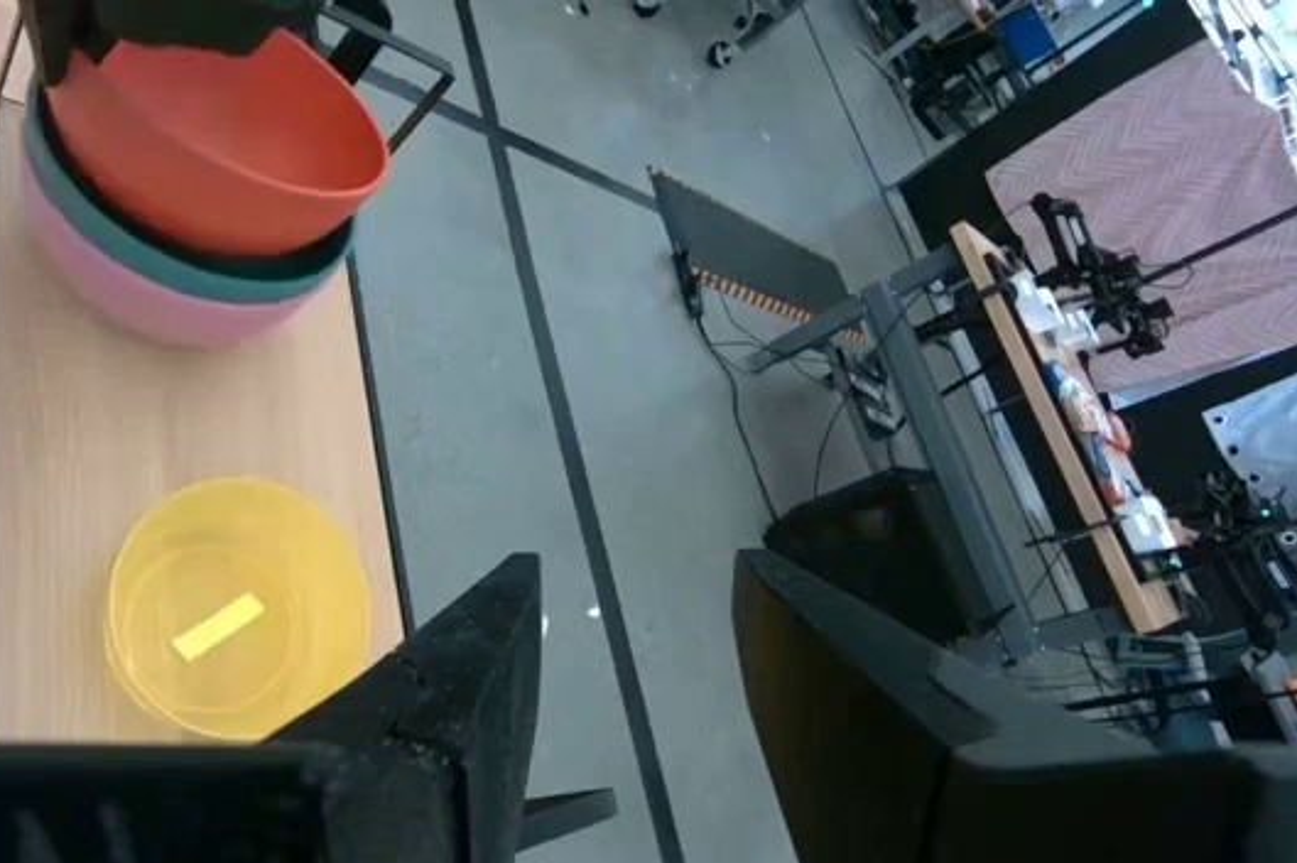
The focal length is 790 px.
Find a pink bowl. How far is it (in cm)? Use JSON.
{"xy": [170, 317], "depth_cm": 35.7}
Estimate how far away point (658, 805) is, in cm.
170.7
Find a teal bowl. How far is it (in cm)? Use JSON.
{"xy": [229, 280], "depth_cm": 34.4}
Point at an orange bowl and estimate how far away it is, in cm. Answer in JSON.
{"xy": [219, 163], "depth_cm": 30.0}
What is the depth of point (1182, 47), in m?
3.693
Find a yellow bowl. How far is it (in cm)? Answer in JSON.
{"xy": [236, 638], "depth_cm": 38.1}
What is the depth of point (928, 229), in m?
4.735
